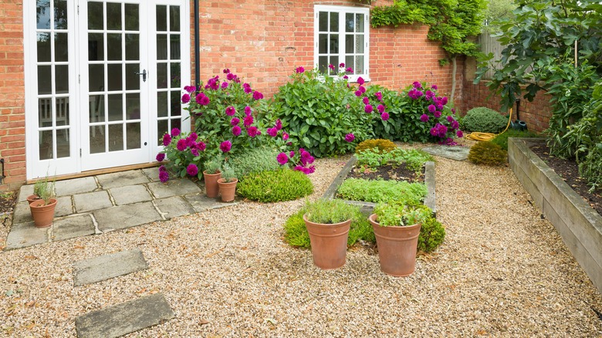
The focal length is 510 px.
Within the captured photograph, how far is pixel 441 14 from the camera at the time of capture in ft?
34.3

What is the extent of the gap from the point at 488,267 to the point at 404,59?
681 cm

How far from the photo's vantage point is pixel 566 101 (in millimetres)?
5980

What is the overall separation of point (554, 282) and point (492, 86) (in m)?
4.13

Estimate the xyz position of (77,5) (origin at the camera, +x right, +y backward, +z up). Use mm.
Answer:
(-2666, -6098, 1947)

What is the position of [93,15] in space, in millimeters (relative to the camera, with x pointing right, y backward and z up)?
(-2536, -6254, 1874)

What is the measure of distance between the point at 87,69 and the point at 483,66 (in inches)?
214

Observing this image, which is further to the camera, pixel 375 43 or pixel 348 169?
pixel 375 43

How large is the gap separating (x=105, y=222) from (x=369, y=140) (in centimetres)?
404

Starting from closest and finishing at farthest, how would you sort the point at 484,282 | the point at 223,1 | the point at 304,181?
1. the point at 484,282
2. the point at 304,181
3. the point at 223,1

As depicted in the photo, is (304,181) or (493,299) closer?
(493,299)

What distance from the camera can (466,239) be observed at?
4.52m

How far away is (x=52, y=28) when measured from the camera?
5.98 m

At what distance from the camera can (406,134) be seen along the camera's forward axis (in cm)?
904

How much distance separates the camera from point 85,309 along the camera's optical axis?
325cm

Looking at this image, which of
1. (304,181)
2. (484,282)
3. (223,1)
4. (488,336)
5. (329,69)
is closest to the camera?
(488,336)

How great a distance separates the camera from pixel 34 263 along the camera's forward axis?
156 inches

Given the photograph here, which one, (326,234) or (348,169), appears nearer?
(326,234)

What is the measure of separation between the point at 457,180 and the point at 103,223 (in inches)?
167

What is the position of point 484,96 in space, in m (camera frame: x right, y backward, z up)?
(3.89, -10.86, 1.53)

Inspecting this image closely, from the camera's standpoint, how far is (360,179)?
5.71 meters

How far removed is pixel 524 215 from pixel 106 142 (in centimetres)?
503

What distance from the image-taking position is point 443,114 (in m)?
9.16
